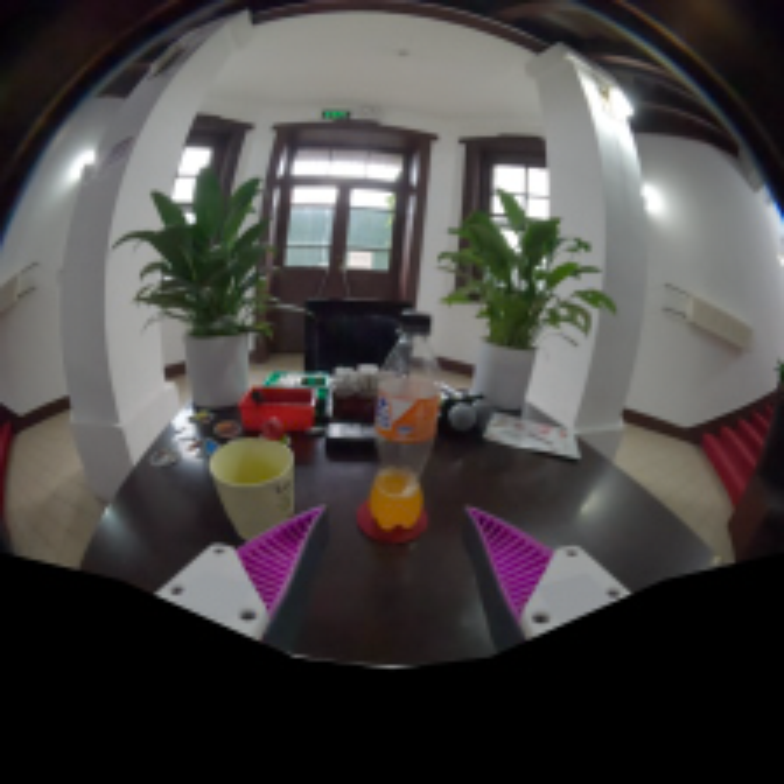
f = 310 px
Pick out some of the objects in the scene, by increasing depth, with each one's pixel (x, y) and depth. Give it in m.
- yellow cup: [253, 481]; 0.330 m
- red round coaster: [369, 526]; 0.340 m
- green potted plant: [208, 278]; 0.458 m
- black box: [341, 439]; 0.507 m
- red plastic box: [292, 407]; 0.528 m
- white paper sheet: [554, 439]; 0.592 m
- green plastic box: [299, 379]; 0.672 m
- green potted plant: [516, 285]; 0.700 m
- black chair: [337, 334]; 1.117 m

